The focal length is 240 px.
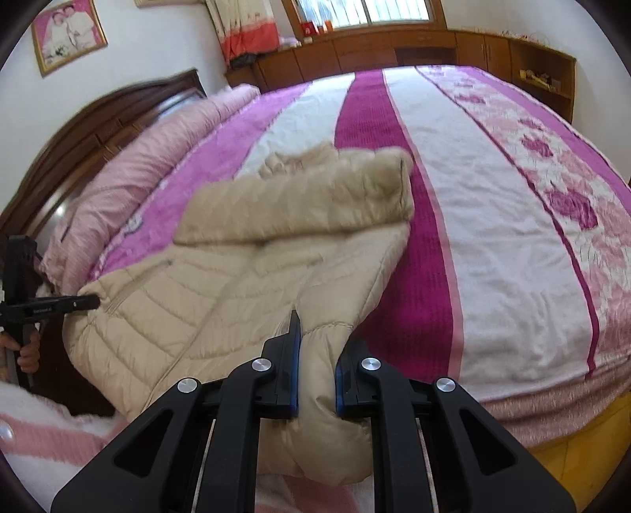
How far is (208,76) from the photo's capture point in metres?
1.655

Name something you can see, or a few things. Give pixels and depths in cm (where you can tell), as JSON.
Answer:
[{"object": "jacket", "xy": [244, 284], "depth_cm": 28.0}, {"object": "rolled pink quilt", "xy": [130, 177], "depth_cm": 71.0}, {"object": "dark wooden headboard", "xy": [79, 138]}]

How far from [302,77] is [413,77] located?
1411mm

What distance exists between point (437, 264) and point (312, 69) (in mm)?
2325

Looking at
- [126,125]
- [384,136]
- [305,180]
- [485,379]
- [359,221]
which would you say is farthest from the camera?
[126,125]

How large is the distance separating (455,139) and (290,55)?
6.965 feet

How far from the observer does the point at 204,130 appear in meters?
1.057

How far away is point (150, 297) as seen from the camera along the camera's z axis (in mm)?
271

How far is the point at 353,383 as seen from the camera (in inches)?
2.93

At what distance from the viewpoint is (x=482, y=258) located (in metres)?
0.252

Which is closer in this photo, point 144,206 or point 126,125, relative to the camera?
point 144,206

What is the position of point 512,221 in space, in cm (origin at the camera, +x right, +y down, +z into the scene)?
(28.9, -5.3, 26.5)

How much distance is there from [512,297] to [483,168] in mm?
268

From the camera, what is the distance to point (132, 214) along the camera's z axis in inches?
29.35

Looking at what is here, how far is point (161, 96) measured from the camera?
1.217m

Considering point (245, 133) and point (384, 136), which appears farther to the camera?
point (245, 133)

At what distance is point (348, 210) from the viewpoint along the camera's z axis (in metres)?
0.287

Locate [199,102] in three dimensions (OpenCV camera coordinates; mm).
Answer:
(-679, -920, 1112)
